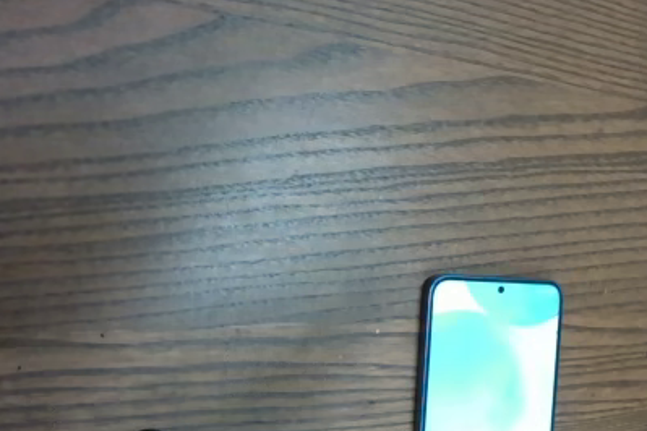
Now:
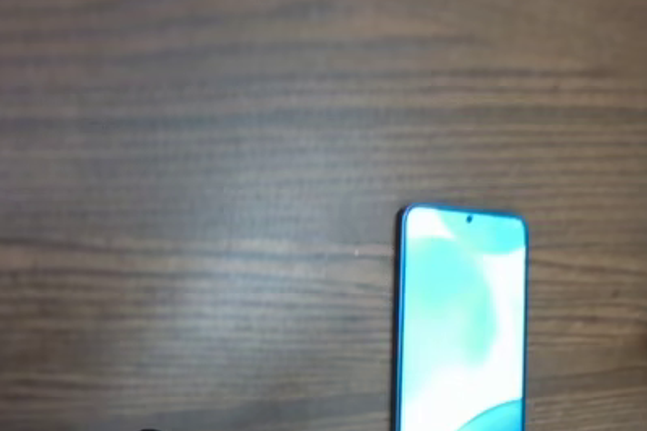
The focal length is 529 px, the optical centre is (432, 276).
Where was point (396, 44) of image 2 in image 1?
[428, 91]
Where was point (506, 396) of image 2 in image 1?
out of view
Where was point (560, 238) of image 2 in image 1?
[594, 300]
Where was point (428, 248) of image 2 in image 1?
[456, 324]
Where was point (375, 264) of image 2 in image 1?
[397, 342]
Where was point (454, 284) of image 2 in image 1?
[482, 361]
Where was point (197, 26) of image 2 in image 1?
[202, 80]
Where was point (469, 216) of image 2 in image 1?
[501, 286]
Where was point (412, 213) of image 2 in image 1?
[440, 286]
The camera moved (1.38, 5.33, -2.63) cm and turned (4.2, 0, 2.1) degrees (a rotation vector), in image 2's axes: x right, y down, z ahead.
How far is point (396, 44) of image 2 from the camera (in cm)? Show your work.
In image 1: (428, 91)
Lens distortion: small
With the camera's turn undone = (428, 91) rotated by (-4.2, 0, -2.1) degrees = (422, 134)
Shift in y = 134 - 44 = 90 px
Pixels from centre = 134 - 276 = -142 px
Depth = (focal length * move down - pixels from centre * move ahead) / shift = (529 * 5.33 - (-142) * (-2.63)) / 90 = (2819.57 - 373.46) / 90 = 2446.11 / 90 = 27.2 cm
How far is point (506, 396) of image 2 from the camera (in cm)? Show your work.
In image 1: out of view, so can't triangulate
Estimated depth ≈ 28.5 cm
